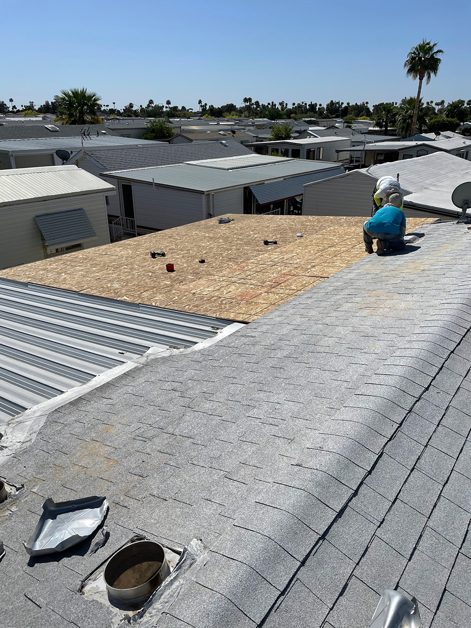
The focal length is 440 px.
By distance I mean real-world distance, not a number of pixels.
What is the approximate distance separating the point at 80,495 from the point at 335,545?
209 centimetres

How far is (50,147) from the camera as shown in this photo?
38.7 m

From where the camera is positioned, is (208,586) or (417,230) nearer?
(208,586)

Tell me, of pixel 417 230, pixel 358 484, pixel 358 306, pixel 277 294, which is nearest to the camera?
pixel 358 484

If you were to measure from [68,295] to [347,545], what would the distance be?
8.93 metres

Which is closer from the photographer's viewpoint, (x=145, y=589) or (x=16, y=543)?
(x=145, y=589)

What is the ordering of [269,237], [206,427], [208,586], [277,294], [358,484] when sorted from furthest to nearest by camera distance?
[269,237] → [277,294] → [206,427] → [358,484] → [208,586]

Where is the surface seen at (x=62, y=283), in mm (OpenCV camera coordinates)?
(-4334, -765, 10945)

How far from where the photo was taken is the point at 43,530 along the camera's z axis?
3143 mm

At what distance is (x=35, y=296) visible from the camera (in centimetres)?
1024

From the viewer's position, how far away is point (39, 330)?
27.3 ft

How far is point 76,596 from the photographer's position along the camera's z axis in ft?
8.73

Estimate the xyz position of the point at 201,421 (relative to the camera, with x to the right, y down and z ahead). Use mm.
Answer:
(-328, 1046, 4262)

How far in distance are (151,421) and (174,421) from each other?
0.28 metres

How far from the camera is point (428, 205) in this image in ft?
55.3

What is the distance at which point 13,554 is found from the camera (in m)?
3.11

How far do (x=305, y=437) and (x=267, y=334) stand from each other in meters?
2.87

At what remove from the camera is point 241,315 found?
7.80 meters

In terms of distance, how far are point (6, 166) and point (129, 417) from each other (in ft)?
133

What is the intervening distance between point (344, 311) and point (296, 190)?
2594 centimetres

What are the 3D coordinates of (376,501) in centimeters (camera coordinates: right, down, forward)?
(94, 125, 293)

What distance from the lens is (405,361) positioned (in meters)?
4.34
